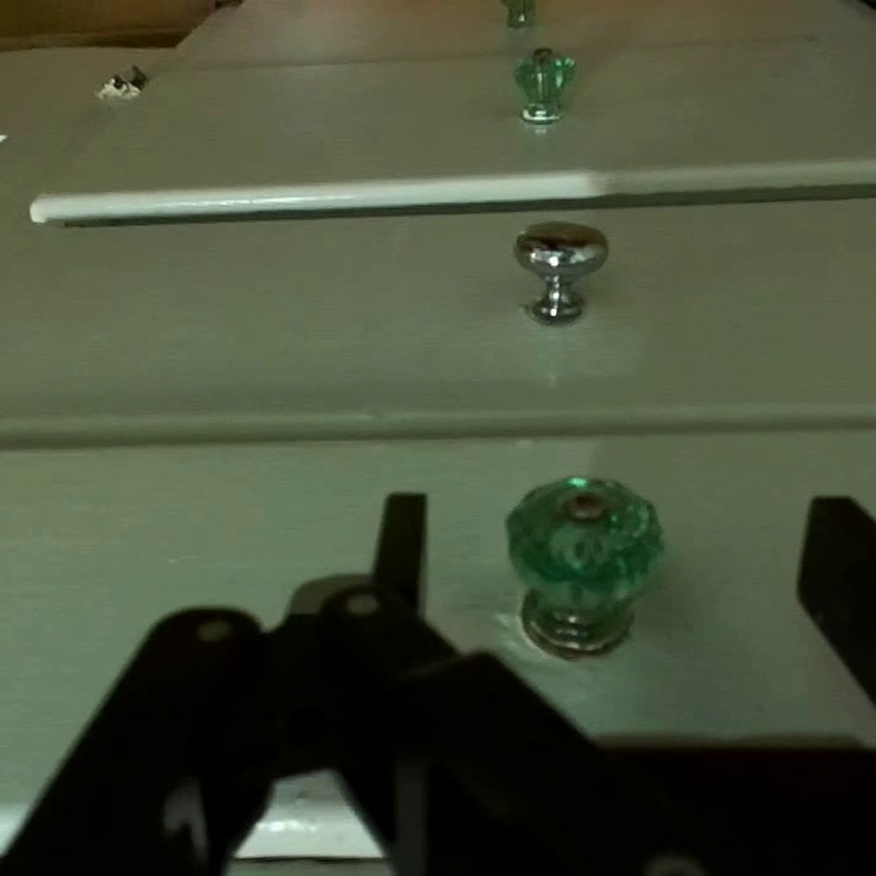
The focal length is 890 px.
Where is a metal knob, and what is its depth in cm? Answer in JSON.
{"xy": [562, 247], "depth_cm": 28.5}
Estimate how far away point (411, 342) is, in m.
0.294
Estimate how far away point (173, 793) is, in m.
0.086
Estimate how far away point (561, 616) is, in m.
0.178
